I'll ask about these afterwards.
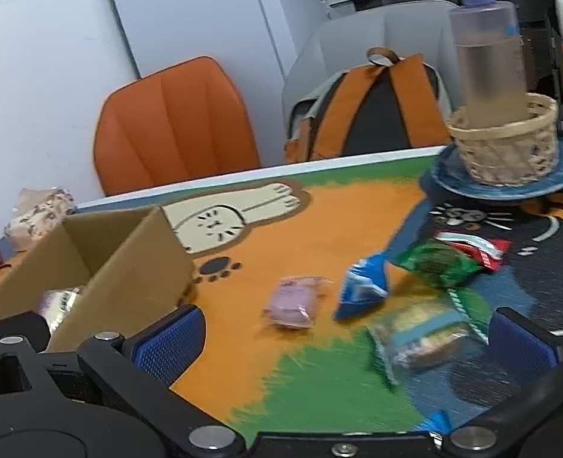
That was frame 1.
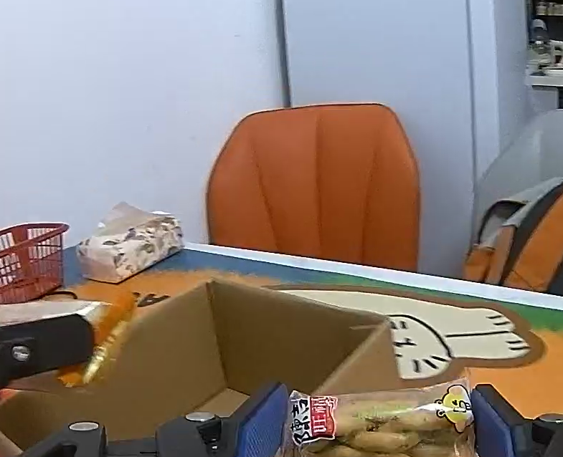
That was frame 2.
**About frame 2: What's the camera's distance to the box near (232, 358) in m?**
0.411 m

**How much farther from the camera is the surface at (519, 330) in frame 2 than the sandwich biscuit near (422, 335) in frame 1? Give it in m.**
0.192 m

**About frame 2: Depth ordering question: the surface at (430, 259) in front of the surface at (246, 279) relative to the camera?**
no

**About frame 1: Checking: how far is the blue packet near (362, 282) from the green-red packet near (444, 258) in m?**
0.065 m

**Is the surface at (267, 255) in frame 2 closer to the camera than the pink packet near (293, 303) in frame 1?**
no

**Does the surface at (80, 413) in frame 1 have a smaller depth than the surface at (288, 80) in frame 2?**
yes

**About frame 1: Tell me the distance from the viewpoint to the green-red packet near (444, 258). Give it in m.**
0.317 m

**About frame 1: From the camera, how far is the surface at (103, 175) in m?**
1.223 m

